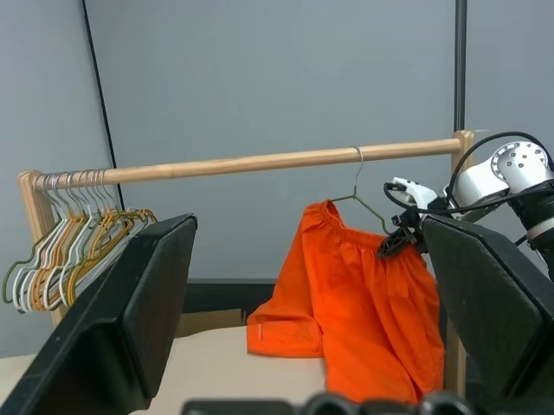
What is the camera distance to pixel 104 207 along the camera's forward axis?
626mm

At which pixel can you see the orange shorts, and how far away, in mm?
(363, 303), 591 mm

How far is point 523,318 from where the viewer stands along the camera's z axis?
64mm

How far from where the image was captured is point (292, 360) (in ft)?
1.801

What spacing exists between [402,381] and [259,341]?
9.26 inches

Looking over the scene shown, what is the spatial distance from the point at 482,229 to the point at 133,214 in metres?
0.674

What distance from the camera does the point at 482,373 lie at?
0.077 metres

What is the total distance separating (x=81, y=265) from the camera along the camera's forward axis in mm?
555

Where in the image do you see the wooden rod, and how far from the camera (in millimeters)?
(260,161), 630 millimeters

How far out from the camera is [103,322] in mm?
61

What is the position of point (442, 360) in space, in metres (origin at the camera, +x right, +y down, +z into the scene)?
(0.254, 0.231, 0.509)

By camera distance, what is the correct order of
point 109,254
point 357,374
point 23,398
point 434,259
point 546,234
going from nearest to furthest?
point 23,398
point 434,259
point 546,234
point 357,374
point 109,254

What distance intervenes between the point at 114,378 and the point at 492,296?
0.079 m

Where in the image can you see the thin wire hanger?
[371,207]

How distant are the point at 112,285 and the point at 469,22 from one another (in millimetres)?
1418

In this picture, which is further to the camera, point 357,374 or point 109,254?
point 109,254

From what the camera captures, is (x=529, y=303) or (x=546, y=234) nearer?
(x=529, y=303)

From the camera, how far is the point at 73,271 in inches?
21.29

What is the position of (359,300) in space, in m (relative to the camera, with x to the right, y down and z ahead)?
(0.149, 0.163, 0.596)

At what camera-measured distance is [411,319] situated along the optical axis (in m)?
0.528
